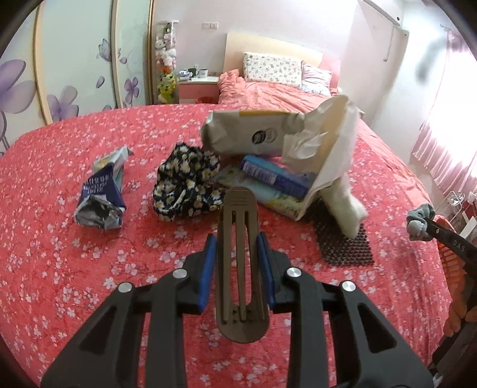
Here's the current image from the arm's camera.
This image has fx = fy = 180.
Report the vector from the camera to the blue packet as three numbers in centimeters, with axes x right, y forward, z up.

(3.6, 17.5, 1.9)

